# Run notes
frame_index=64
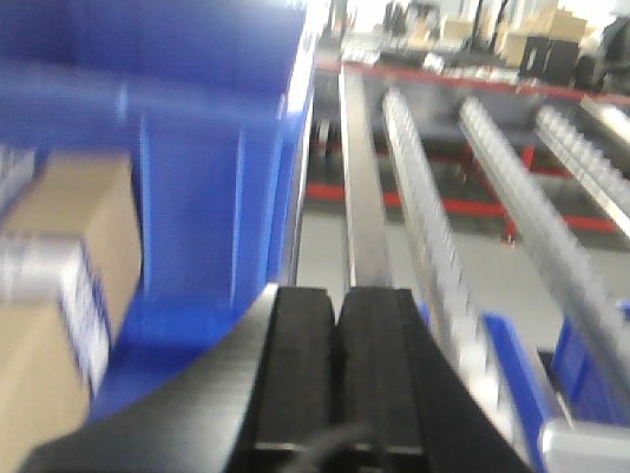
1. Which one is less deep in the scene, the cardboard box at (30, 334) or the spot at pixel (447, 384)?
The spot at pixel (447, 384).
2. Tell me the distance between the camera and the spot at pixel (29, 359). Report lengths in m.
Roughly 0.280 metres.
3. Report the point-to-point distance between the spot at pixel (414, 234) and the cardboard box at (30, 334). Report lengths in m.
Roughly 0.484 metres.
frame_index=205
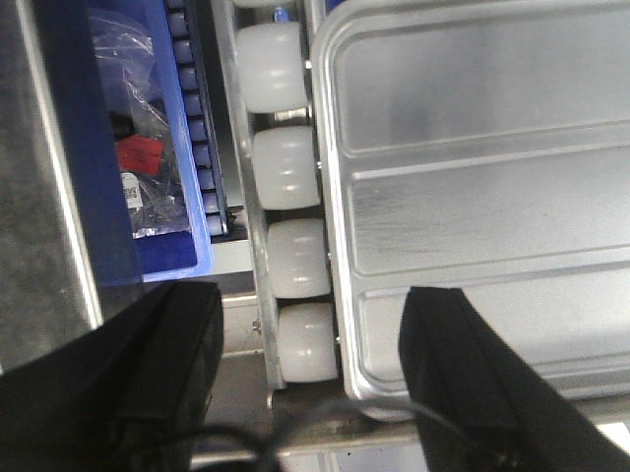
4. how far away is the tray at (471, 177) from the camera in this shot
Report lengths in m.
Roughly 0.170 metres.
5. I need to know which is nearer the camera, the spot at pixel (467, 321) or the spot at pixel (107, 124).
The spot at pixel (467, 321).
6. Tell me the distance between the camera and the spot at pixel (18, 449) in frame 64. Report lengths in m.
Roughly 0.280 metres.
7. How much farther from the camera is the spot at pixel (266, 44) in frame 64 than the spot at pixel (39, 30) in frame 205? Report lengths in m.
0.671 metres.
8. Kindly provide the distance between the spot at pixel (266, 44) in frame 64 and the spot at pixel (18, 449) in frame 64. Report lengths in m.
Roughly 0.647 metres.
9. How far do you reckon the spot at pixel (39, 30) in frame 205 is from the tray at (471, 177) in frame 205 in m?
Roughly 0.141 metres.
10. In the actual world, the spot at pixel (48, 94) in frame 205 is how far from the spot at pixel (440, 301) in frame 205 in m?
Roughly 0.120 metres.
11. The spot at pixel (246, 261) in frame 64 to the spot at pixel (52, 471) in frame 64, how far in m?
Roughly 0.369 metres.
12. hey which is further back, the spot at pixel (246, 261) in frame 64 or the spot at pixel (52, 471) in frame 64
The spot at pixel (246, 261) in frame 64.
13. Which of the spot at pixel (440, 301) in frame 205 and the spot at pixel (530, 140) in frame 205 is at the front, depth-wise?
The spot at pixel (440, 301) in frame 205.
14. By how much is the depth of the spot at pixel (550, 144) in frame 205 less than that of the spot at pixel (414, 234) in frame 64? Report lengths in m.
0.531 metres.
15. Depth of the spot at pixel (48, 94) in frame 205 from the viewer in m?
Roughly 0.139 metres.
